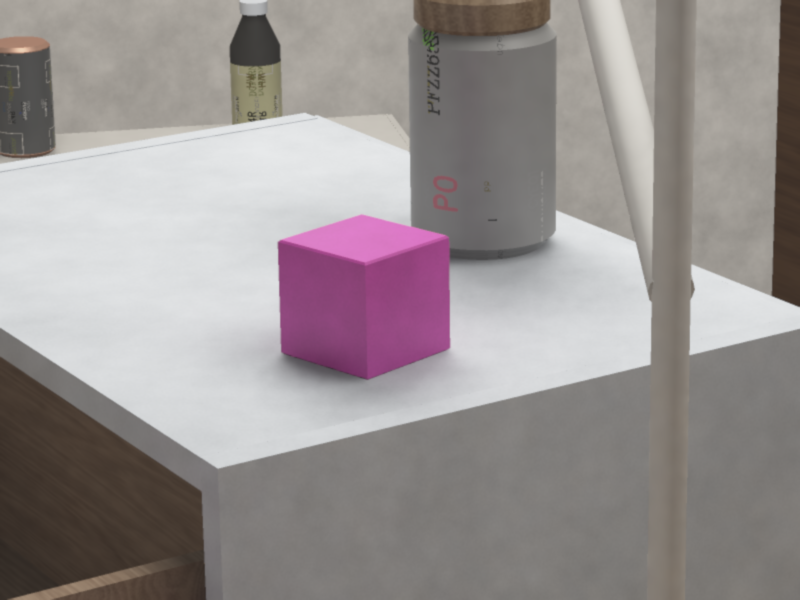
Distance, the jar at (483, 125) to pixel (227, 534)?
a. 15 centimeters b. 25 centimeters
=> b
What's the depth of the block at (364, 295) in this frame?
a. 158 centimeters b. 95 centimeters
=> b
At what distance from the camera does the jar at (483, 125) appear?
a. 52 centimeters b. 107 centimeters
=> b
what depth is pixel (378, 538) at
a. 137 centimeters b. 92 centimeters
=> b
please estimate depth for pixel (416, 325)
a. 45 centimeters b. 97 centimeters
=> b
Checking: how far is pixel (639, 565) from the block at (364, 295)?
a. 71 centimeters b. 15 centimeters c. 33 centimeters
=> b
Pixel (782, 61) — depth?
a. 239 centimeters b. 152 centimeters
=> b
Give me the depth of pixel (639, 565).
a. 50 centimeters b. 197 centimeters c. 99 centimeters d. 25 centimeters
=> c
